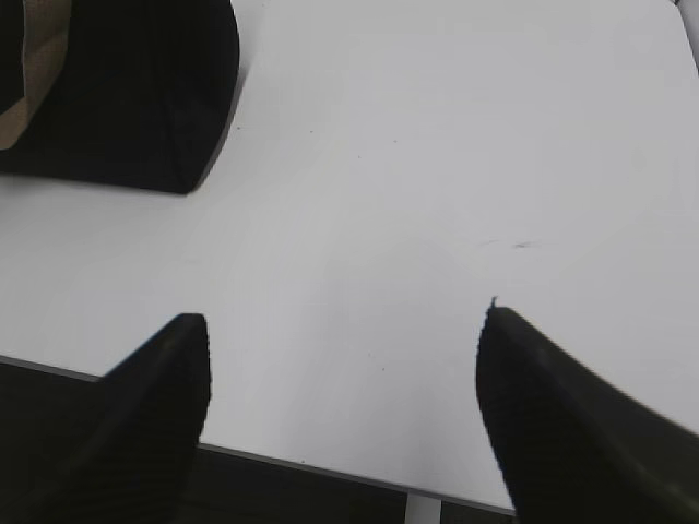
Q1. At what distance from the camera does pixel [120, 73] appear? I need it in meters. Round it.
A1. About 0.35 meters.

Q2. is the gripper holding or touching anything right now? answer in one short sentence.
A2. no, the gripper isn't holding or touching anything.

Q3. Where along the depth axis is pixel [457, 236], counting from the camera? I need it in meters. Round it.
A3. Around 0.39 meters.

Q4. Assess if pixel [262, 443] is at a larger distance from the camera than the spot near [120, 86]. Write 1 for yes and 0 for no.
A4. 0

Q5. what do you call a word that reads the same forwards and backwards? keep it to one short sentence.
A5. it's called a palindrome.

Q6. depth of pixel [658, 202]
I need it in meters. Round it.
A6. Looks like 0.41 meters.

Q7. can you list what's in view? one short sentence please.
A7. there's a white table, a black object with a brown part at the top left, two dark gripper fingers and a dark floor.

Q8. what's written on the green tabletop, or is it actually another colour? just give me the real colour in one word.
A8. white

